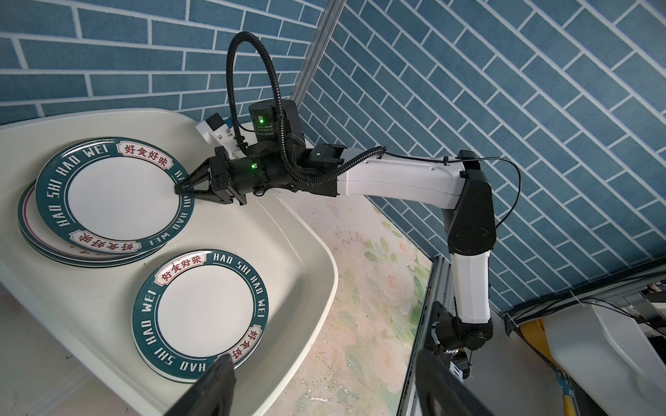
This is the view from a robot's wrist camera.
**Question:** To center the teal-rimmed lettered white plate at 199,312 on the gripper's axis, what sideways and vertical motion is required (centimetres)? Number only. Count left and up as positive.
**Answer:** [18.4, -17.8]

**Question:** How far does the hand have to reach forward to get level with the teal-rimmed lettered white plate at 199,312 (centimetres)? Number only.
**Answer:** 20.3

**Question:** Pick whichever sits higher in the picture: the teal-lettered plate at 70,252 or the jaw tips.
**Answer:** the teal-lettered plate at 70,252

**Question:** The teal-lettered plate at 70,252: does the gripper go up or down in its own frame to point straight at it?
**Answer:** down

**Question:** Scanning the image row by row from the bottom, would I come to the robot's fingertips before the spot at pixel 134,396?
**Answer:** no

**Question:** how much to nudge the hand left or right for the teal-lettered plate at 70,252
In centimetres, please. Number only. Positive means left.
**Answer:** 33.1

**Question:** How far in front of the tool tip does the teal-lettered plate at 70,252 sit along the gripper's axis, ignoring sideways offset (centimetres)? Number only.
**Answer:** 20.5

